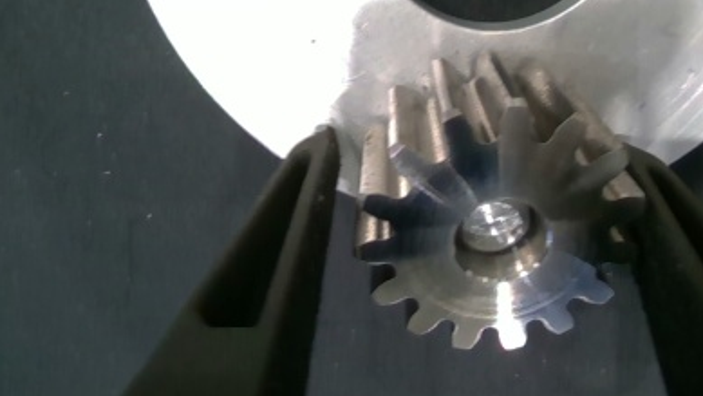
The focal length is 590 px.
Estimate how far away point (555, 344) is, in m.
0.166
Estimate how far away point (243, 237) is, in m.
0.090
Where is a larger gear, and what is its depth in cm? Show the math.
Position in the image: (501, 196)
Opposite edges: (363, 163), (619, 249)
Span in the image = sqrt((619 - 363)^2 + (249 - 163)^2) = 270 px
Physical span ≈ 4.9 cm
Depth = focal length * physical span / span in the image = 590 * 4.9 / 270 = 10.7 cm
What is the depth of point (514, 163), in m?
0.099
